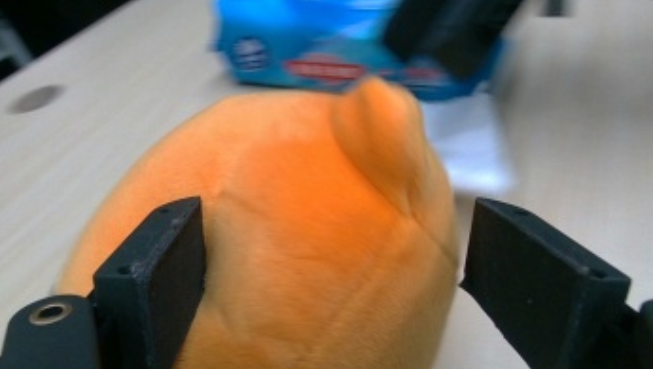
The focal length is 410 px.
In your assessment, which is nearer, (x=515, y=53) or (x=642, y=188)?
(x=642, y=188)

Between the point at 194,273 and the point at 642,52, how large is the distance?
0.349m

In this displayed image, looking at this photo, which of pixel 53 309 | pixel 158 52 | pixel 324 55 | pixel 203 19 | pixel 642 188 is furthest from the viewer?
pixel 203 19

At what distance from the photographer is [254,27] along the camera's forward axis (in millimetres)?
299

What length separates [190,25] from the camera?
0.457 metres

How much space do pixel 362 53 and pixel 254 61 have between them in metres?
0.088

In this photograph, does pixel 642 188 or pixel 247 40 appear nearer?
pixel 642 188

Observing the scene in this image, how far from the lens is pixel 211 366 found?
77 millimetres

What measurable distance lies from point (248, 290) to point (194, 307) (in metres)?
0.011

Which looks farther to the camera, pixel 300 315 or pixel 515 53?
pixel 515 53

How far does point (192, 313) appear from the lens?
0.259 ft

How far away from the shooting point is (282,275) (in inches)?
3.25

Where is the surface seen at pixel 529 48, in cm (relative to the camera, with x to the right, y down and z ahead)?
(15.4, -10.4, 32.6)

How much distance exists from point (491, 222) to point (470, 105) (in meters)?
0.190

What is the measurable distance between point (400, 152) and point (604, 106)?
0.238 metres

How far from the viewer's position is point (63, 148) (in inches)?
12.41

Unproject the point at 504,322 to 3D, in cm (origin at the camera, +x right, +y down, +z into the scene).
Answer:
(3.4, 2.7, 8.1)

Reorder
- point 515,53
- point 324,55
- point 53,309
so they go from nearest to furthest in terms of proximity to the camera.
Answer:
point 53,309 < point 324,55 < point 515,53

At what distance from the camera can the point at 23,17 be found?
5.047 feet

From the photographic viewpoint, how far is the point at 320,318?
80 mm

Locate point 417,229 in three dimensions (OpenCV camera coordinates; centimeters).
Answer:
(2.0, 1.0, 9.1)

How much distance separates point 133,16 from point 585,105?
0.501 metres

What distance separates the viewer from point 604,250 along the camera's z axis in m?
0.194
